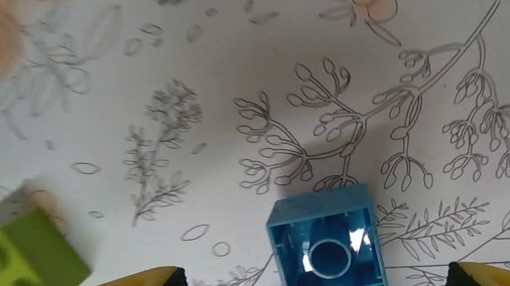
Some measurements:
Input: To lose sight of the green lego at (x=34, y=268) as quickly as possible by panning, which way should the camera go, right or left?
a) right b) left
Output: a)
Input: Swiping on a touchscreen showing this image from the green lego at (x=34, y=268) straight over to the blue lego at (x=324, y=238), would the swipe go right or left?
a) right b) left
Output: a)
